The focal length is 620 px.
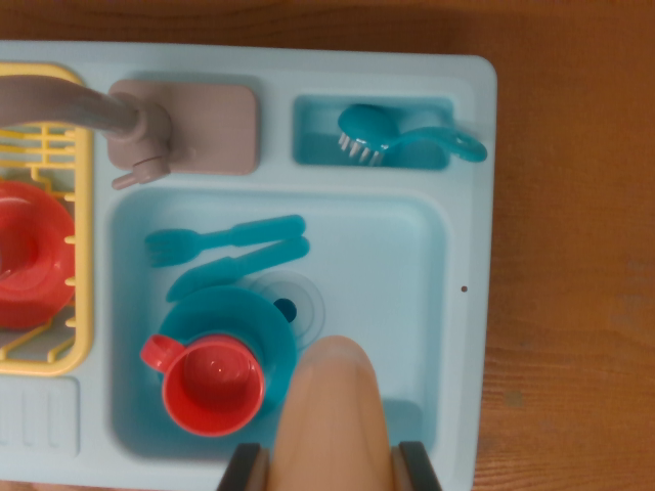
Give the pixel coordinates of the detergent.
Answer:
(333, 409)

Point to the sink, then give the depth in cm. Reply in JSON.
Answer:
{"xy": [430, 266], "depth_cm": 41.3}

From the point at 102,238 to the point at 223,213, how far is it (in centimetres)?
8.5

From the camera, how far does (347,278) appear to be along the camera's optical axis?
43.1 cm

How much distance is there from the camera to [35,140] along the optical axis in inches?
16.14

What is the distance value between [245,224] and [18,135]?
0.15m

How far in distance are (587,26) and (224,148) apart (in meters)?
0.28

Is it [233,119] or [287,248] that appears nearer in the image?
[233,119]

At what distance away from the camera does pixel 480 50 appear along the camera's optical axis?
44.6 centimetres

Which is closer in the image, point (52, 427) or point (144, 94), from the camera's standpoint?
point (144, 94)

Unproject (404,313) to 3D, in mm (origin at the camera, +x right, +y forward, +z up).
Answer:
(51, 433, -42)

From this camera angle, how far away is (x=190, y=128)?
346 mm

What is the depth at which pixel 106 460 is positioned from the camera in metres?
0.39

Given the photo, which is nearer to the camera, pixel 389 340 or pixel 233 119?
pixel 233 119

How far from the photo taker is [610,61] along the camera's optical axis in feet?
1.45

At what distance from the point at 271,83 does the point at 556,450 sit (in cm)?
34.2

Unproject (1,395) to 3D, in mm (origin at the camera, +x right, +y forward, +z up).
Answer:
(-202, 386, -87)

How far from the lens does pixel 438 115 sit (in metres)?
0.38

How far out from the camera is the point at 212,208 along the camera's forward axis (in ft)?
1.41
